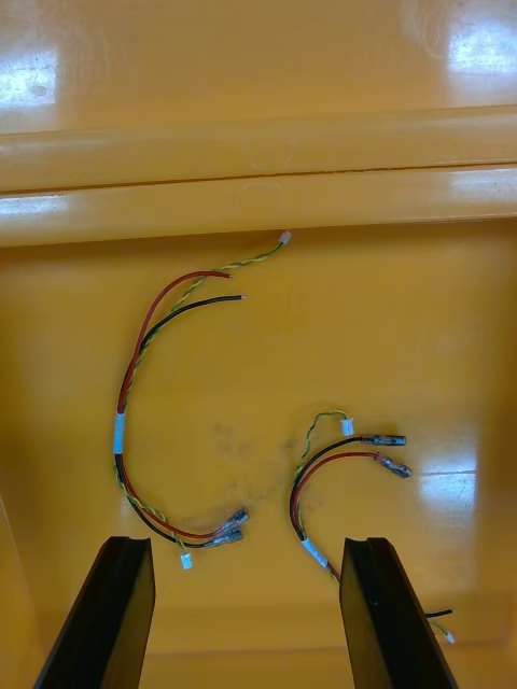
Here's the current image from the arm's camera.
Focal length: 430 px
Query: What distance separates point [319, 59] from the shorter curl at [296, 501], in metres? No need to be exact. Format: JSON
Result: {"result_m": 0.21}
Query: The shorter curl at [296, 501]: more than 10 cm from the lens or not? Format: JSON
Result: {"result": true}
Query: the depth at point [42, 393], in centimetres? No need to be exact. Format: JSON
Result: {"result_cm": 21}
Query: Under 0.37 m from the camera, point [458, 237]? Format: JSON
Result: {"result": true}
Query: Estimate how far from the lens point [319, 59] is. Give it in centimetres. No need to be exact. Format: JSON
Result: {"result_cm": 17}
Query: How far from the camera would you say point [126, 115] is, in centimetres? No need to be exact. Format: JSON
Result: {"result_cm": 17}
